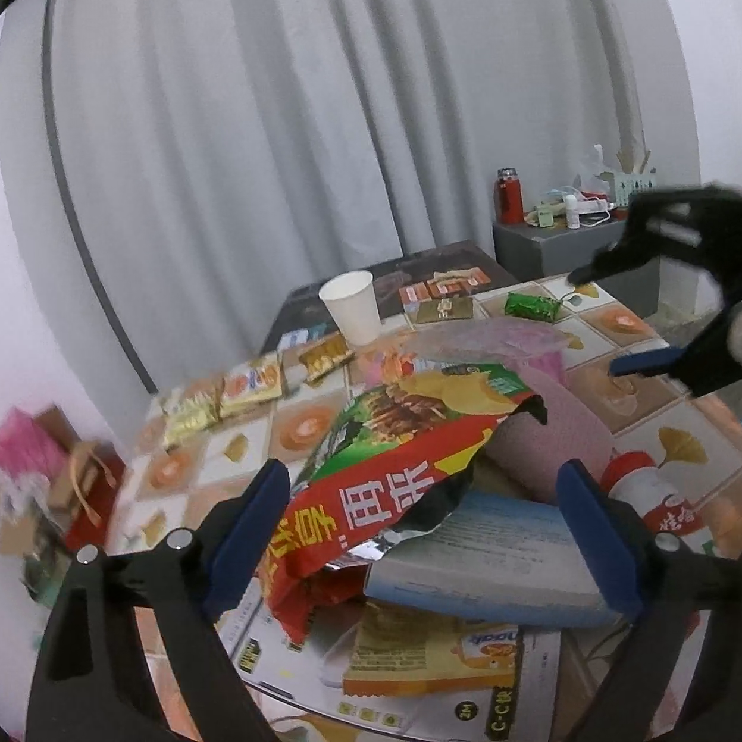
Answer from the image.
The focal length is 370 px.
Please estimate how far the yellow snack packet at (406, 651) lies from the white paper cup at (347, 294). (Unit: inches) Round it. 17
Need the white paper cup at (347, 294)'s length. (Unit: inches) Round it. 4
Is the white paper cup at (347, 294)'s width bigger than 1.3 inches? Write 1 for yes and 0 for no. 1
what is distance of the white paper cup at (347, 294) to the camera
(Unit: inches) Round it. 19
